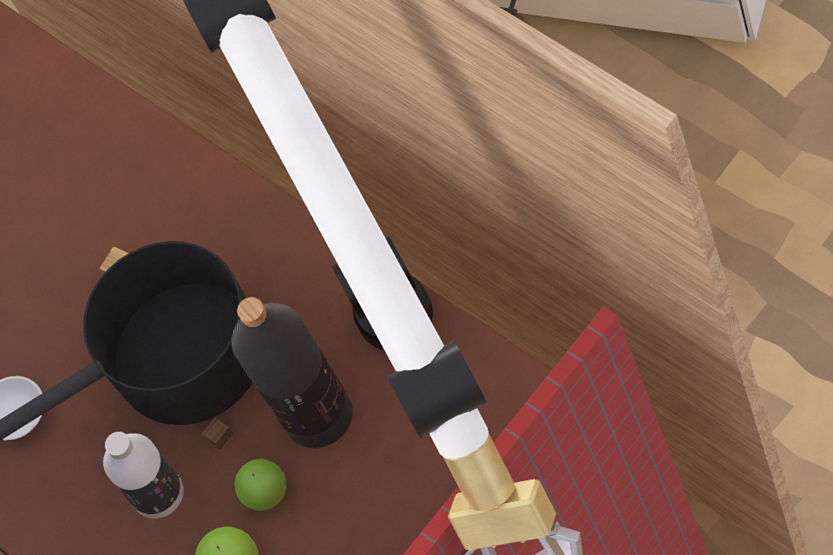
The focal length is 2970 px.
The photo places the bottle seen at 142,474 at a depth of 3.52 m.
The photo places the pot seen at 158,337 at a depth of 3.72 m.
The photo places the surface at 155,400 at a depth of 3.59 m.
The photo places the surface at 314,156 at a depth of 3.09 m.
The photo places the block seen at 217,433 at a depth of 3.63 m.
The photo places the surface at 26,135 at a depth of 3.90 m.
